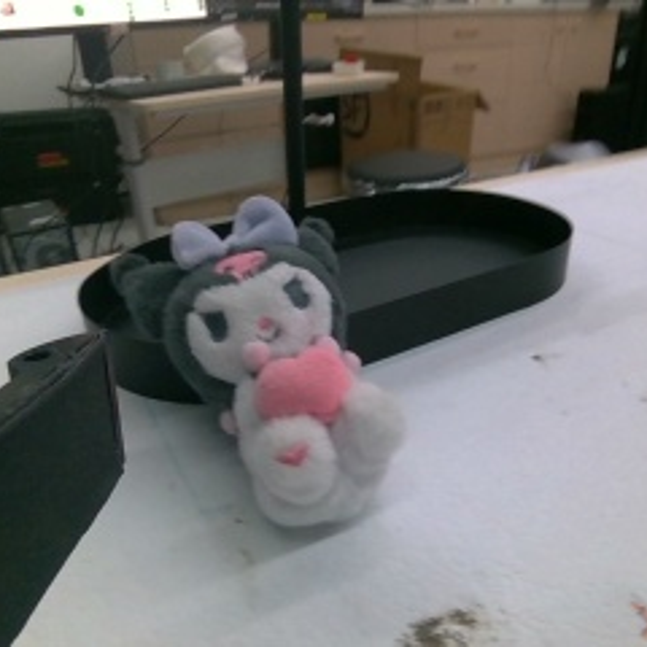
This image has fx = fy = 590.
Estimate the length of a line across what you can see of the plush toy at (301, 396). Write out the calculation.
Physical span ≈ 11.7 cm
Opposite edges: (206, 228), (364, 507)
Span in pixels = √((364 - 206)² + (507 - 228)²) = 321 px
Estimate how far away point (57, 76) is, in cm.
262.7
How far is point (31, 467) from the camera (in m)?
0.067
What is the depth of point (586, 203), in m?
0.500
